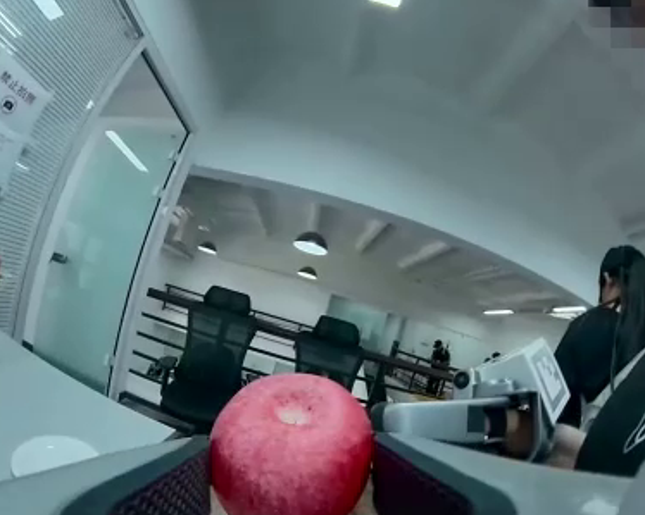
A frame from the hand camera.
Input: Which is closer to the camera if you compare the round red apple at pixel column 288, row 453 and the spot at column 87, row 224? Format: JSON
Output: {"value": "round red apple at pixel column 288, row 453"}
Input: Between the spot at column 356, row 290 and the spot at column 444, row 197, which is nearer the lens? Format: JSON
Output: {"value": "spot at column 444, row 197"}
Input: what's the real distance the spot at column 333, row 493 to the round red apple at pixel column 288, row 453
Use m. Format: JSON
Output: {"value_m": 0.02}
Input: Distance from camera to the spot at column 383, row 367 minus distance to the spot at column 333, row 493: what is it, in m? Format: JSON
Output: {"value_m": 1.93}
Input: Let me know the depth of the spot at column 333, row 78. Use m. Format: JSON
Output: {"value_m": 2.47}
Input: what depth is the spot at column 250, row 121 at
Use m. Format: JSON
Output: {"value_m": 2.29}
